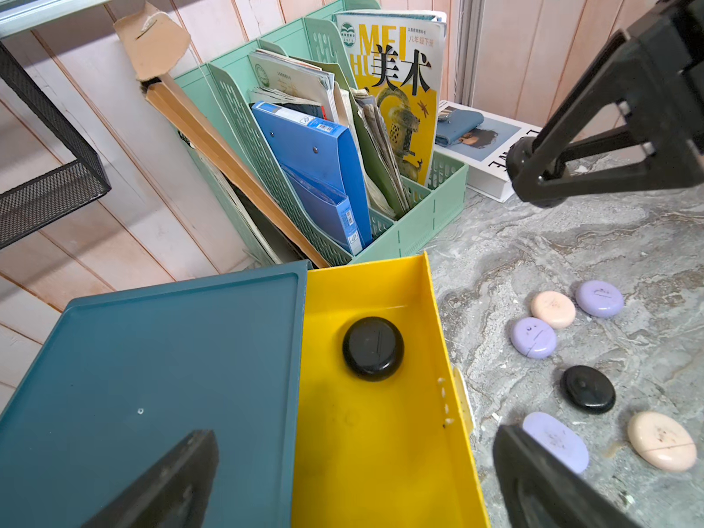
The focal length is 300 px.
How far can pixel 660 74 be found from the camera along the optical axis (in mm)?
120

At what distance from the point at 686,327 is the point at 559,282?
13.7cm

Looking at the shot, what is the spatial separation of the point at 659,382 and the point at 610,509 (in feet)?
1.30

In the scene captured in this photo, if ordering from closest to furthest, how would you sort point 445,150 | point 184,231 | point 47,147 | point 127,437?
point 127,437 → point 47,147 → point 184,231 → point 445,150

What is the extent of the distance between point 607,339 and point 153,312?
488mm

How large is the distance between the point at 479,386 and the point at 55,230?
57.9cm

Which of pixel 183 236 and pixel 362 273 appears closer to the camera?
pixel 362 273

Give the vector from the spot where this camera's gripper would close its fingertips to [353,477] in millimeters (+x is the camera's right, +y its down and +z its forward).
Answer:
(0, 77, 94)

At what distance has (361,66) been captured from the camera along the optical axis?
47.5 cm

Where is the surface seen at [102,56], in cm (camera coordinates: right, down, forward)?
(-29.0, -22.6, 35.1)

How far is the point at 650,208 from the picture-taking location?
18.23 inches

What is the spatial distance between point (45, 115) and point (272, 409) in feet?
1.03

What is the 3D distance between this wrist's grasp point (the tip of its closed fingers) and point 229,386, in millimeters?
111

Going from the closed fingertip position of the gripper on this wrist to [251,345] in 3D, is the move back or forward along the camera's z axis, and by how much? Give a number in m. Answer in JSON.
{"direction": "forward", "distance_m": 0.094}

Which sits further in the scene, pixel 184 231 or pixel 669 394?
pixel 184 231

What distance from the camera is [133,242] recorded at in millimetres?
458

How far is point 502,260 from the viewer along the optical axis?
0.46 m

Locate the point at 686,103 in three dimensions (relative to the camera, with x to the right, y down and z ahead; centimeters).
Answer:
(13.7, -6.2, 12.1)

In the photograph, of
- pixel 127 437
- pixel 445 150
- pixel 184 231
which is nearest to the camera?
pixel 127 437

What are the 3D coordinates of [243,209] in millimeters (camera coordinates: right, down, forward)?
(-115, -53, 314)

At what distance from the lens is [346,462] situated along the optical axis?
0.19 meters

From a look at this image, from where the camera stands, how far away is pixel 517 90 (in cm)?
66.9

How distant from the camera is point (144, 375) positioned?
190mm

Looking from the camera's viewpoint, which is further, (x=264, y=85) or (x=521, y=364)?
(x=264, y=85)

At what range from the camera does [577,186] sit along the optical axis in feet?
0.55

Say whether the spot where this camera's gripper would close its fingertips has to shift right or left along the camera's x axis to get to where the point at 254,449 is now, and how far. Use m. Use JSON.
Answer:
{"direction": "left", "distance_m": 0.052}

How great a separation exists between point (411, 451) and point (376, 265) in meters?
0.12
